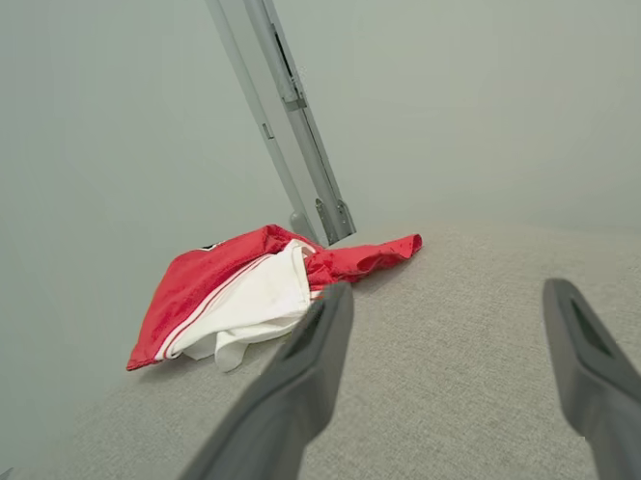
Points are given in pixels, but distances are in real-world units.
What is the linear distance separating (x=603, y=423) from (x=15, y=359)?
1064mm

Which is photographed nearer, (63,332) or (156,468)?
(156,468)

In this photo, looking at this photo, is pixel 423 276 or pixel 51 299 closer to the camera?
pixel 423 276

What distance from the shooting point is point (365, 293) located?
0.446 metres

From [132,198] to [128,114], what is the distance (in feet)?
0.520

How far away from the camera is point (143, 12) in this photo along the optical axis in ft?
3.272

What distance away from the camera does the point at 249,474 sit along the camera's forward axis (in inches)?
2.71

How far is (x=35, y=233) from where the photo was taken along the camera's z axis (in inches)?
37.25

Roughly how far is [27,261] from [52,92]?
11.68 inches

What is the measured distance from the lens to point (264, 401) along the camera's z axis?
0.264ft

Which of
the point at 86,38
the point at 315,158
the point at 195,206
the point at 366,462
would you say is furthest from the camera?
the point at 315,158

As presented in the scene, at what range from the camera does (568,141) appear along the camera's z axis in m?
0.683

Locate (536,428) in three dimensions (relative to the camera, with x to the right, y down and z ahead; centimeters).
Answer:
(11.2, 10.0, 23.0)

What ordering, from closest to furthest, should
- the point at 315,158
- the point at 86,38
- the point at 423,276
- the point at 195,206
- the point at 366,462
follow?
the point at 366,462, the point at 423,276, the point at 86,38, the point at 195,206, the point at 315,158

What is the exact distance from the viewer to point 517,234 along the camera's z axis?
1.473ft

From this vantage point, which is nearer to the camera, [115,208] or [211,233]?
[115,208]

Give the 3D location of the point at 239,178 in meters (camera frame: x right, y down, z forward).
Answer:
(-0.171, -0.136, 1.138)

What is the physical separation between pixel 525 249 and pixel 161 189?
81.5 centimetres

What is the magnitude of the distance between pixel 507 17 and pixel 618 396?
74.3 cm

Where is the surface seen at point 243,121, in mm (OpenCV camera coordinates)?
(-161, -262, 1129)

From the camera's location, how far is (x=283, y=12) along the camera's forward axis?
107.9 cm

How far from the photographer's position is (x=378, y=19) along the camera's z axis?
0.877 meters

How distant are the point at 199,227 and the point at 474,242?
753 millimetres
